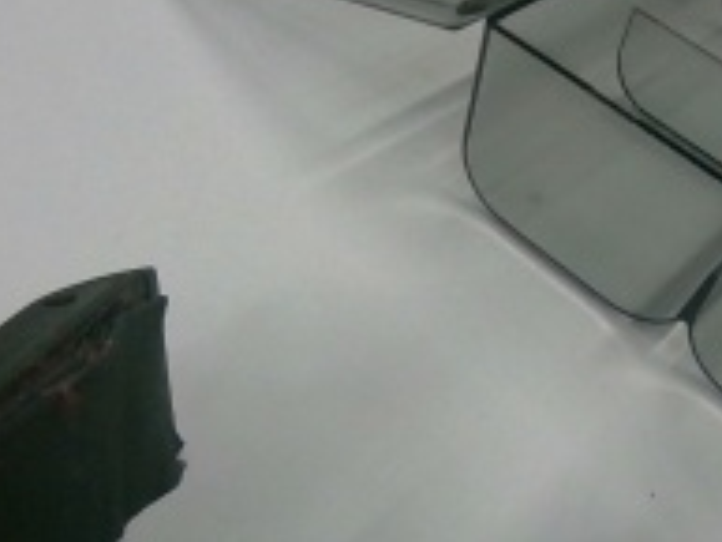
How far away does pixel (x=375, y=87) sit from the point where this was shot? 20.5 cm or so.
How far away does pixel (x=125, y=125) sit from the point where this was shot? 18.9 cm or so.
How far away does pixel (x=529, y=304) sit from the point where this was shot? 16.5 cm or so.
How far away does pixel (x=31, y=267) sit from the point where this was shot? 16.2 cm or so.
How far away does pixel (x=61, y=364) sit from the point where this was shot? 7.5 cm or so.
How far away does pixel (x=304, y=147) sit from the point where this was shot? 18.9 cm or so.
